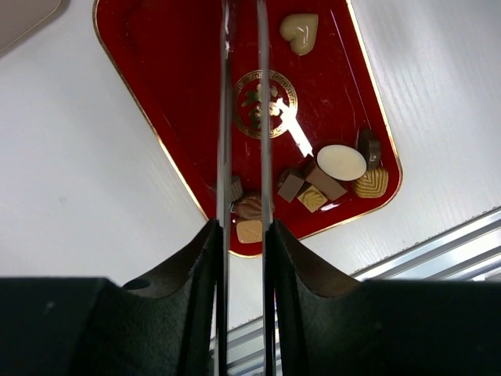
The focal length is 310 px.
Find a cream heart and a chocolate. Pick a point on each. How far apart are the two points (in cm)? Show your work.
Cream heart: pixel (298, 27), depth ≈ 21.7 cm
Chocolate: pixel (369, 144), depth ≈ 24.1 cm
Gap across the image ≈ 9.9 cm
Depth gap = 24.1 − 21.7 = 2.4 cm
Distance = √(gap across the image² + depth gap²) = √(9.9² + 2.4²) = 10.2 cm
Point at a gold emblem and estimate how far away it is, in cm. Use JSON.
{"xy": [247, 111], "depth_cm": 24.9}
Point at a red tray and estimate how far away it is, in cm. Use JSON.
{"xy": [160, 43], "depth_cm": 23.1}
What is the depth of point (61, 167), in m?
0.273
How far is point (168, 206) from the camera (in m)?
0.287
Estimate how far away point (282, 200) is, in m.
0.276
